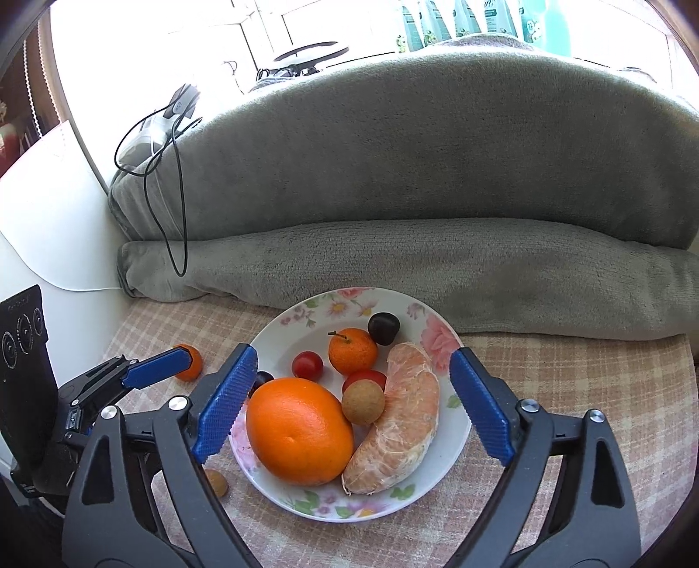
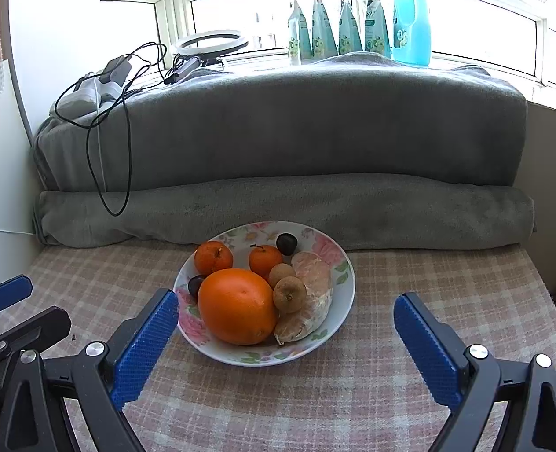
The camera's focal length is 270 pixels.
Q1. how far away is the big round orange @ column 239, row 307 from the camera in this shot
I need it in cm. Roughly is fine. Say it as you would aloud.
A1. twenty centimetres

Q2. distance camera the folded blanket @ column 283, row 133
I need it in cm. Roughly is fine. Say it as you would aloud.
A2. thirty centimetres

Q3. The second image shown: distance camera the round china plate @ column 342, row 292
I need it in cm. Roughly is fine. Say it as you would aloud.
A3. twenty-four centimetres

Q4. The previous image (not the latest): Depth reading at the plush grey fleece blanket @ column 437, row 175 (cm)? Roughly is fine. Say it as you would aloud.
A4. seventeen centimetres

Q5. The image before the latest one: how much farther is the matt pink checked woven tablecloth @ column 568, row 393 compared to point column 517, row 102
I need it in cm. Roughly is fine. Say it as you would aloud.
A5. two centimetres

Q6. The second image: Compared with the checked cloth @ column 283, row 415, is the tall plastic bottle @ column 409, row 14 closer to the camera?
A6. no

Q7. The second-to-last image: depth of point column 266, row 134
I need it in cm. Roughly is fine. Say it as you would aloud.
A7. nineteen centimetres

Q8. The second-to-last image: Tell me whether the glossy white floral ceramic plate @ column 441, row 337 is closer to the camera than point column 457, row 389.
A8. no

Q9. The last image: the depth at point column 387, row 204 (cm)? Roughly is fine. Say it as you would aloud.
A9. twenty-nine centimetres

